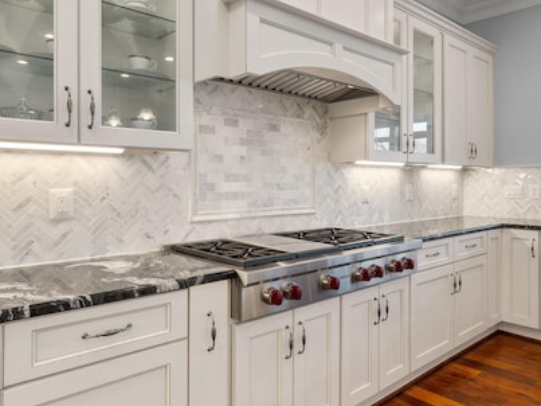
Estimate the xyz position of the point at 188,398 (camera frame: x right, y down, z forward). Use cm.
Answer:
(-29, 70, 167)

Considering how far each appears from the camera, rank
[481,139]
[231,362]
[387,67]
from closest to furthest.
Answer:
[231,362] < [387,67] < [481,139]

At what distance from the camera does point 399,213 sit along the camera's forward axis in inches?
135

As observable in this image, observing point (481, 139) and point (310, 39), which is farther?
point (481, 139)

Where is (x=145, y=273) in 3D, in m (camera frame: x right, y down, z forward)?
(-0.45, 0.26, 1.72)

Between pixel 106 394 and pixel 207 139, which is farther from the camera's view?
pixel 207 139

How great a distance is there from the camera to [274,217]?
8.60 ft

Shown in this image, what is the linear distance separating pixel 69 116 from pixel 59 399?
3.06ft

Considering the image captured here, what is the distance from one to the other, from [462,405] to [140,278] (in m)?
1.94

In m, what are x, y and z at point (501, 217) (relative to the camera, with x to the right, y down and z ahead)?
(2.09, 0.13, 3.82)

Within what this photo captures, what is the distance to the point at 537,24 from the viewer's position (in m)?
3.55

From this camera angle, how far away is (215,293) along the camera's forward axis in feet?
5.66

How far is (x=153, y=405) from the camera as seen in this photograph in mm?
1599

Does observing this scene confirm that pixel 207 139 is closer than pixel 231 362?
No

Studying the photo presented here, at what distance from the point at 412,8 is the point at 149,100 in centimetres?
207

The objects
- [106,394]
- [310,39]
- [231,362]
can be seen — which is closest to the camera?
[106,394]

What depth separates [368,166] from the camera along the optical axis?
10.4 feet

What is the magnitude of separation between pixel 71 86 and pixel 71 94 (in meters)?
0.03

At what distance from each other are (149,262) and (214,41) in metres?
0.99

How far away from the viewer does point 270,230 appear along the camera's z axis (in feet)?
8.52

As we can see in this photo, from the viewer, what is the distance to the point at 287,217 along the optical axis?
2.69 m

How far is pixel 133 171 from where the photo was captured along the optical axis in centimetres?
211

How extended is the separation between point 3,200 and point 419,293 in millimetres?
2152
